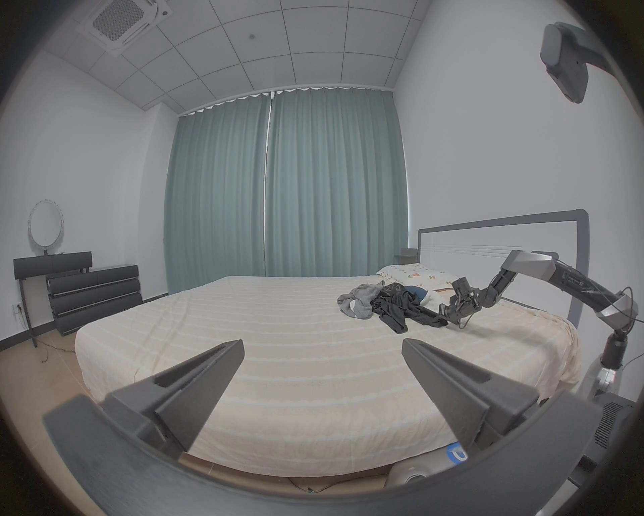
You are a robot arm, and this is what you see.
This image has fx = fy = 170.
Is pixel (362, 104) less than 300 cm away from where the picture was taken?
Yes.
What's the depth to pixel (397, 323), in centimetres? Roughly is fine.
About 60 cm.
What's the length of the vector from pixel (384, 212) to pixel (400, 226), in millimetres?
About 263 mm.
